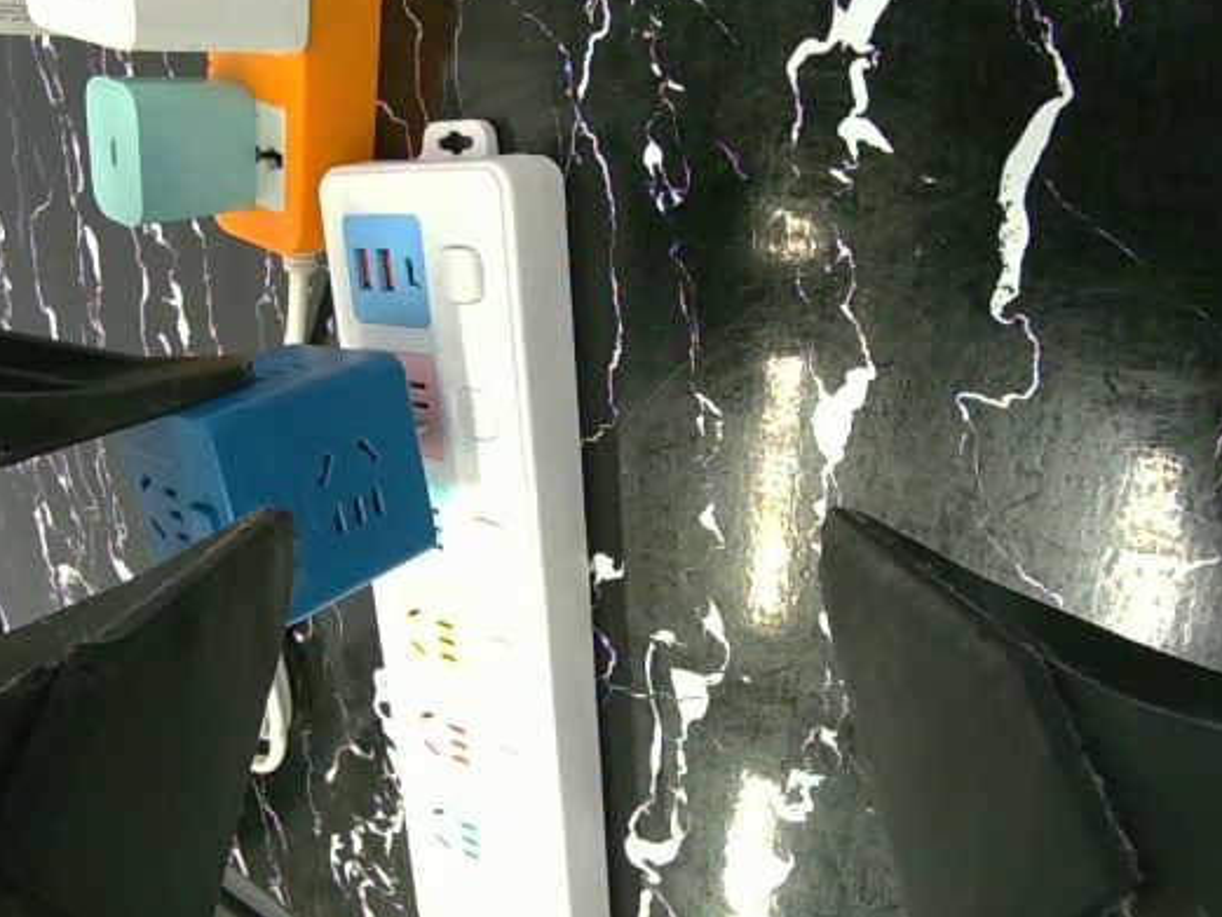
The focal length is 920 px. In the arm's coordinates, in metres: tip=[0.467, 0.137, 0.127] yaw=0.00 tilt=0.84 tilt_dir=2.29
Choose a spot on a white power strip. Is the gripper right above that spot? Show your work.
White power strip: pixel (444, 240)
Going straight down, the gripper lands at: (821, 383)
Offset right in the image ≈ -0.100 m
Offset up in the image ≈ 0.035 m
Image right, in the arm's axes = (cos(yaw), sin(yaw)) = (cos(0.00), sin(0.00)) = (1.000, 0.000)
Image up, in the arm's axes = (-sin(yaw), cos(yaw)) = (0.000, 1.000)
Move = offset right * image right + offset up * image up = -0.100 * (1.000, 0.000) + 0.035 * (0.000, 1.000) = (-0.100, 0.035) m
Target = tip + move = (0.467, 0.137) + (-0.100, 0.035) = (0.367, 0.172) m
Length of the move = sqrt((-0.100)^2 + 0.035^2) = 0.106 m
Lined up (within 0.02 m)? 0.106 >= 0.02, so no
